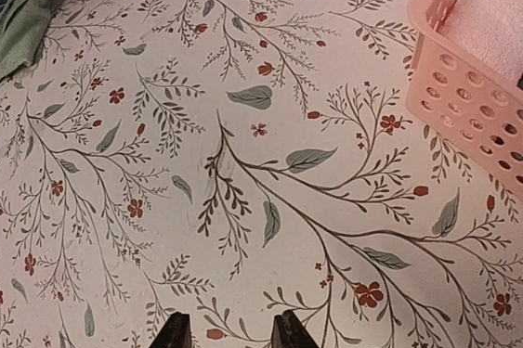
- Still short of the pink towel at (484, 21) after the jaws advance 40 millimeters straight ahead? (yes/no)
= yes
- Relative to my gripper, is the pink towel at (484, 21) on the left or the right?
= right
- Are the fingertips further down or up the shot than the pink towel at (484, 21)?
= down
